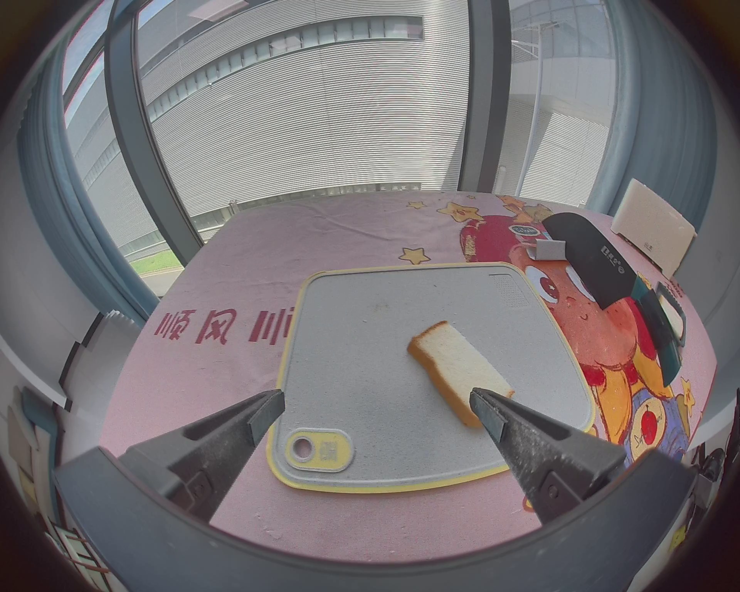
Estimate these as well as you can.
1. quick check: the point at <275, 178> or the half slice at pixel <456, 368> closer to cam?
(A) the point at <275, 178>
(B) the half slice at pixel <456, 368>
B
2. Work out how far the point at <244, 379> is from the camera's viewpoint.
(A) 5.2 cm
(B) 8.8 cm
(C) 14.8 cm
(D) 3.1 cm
C
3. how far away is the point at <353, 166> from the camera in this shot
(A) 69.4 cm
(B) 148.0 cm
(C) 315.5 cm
A
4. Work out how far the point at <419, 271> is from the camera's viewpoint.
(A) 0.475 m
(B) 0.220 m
B
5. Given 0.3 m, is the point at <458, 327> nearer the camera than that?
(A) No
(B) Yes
B
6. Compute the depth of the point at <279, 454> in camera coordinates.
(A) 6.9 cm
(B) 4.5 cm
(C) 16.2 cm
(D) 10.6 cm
D
